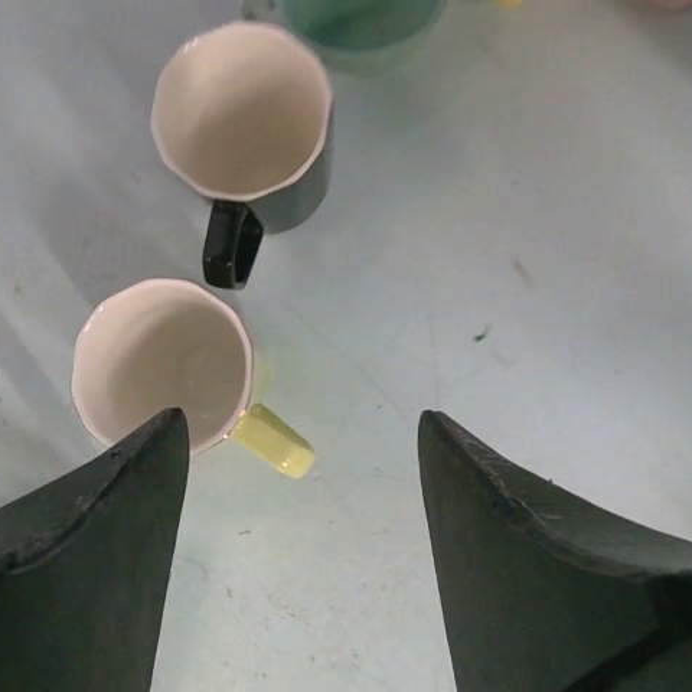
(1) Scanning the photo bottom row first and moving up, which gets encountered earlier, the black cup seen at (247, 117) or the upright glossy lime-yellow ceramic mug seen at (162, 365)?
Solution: the upright glossy lime-yellow ceramic mug
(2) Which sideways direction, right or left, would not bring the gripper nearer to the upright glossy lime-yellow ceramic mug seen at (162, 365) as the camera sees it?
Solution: right
